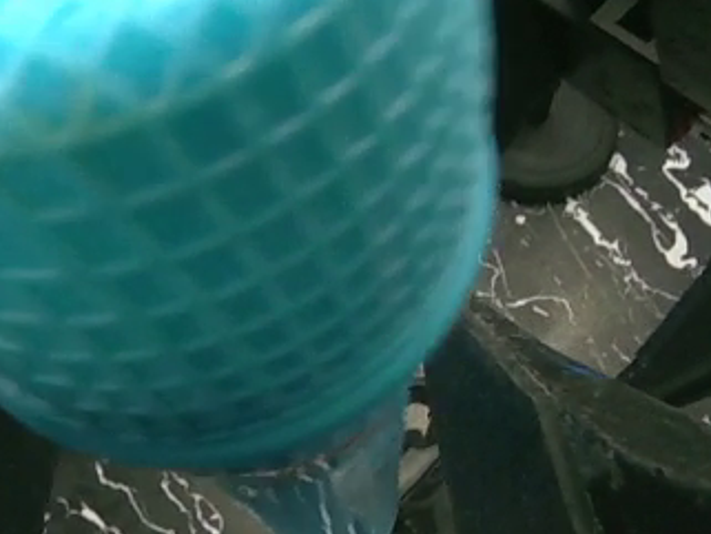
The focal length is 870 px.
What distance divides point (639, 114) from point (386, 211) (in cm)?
18.4

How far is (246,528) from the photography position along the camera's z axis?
0.527 metres

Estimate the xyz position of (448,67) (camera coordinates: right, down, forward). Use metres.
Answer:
(0.007, -0.015, 0.063)

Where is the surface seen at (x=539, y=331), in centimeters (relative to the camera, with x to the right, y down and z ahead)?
(11.5, 4.0, 57.3)

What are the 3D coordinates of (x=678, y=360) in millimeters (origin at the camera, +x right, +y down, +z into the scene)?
(68, 19, 194)

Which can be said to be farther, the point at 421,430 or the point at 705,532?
the point at 421,430

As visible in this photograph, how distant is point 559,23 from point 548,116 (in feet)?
1.341

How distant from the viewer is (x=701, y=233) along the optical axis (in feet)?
1.959

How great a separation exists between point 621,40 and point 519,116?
0.056 metres

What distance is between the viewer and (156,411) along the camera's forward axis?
7.4 cm

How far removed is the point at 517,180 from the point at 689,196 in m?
0.117

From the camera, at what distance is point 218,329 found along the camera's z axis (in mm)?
66

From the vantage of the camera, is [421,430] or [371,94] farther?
[421,430]

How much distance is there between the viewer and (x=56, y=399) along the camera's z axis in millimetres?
73

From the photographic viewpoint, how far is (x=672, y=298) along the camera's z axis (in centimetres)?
58.1

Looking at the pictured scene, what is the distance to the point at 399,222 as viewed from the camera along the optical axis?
0.227ft

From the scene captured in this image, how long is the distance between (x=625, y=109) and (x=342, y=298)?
0.186 m

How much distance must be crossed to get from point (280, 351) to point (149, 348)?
0.44 inches

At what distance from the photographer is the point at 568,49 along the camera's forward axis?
0.232 meters

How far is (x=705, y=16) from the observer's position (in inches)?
6.40
